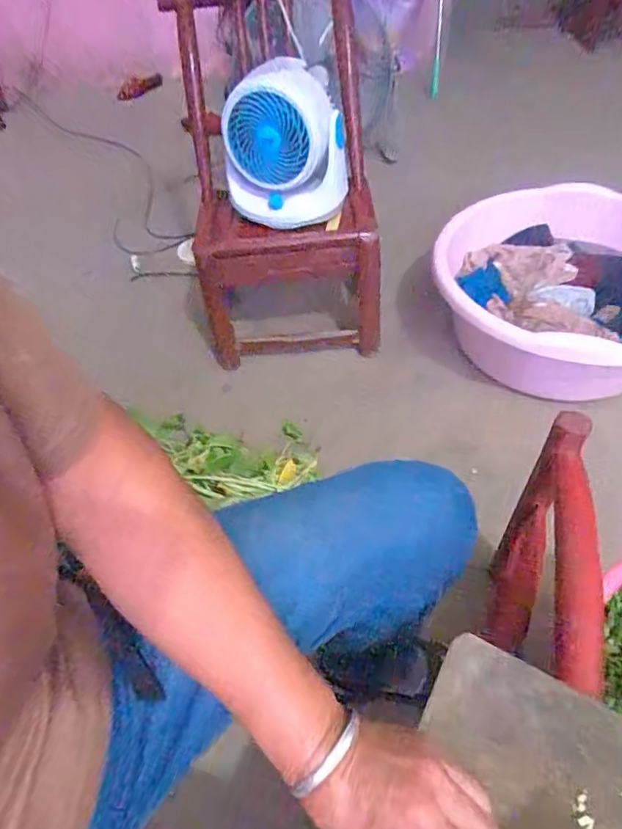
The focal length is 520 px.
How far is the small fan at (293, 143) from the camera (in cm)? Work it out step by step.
Endpoints: (284, 57), (284, 230)
Real size ≈ 30.5 cm
Apparent size = 230 - 57 = 173 px
Depth = focal length * real size / apparent size = 520 * 30.5 / 173 = 91.7 cm
